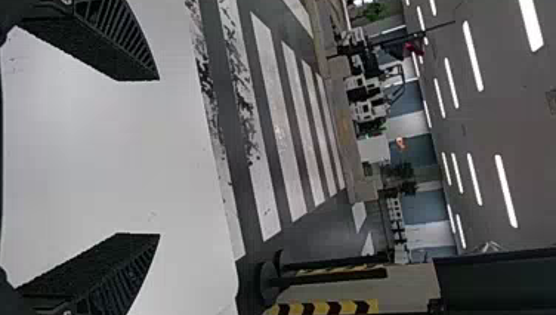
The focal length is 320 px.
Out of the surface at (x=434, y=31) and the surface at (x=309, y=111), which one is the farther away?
The surface at (x=434, y=31)
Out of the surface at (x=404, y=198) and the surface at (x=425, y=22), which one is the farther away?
The surface at (x=404, y=198)
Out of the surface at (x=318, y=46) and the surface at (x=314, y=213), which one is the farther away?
The surface at (x=318, y=46)
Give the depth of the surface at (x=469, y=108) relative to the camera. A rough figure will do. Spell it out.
Six hundred eighty-two centimetres
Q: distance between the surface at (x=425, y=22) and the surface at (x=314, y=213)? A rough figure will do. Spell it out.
Eight hundred twelve centimetres
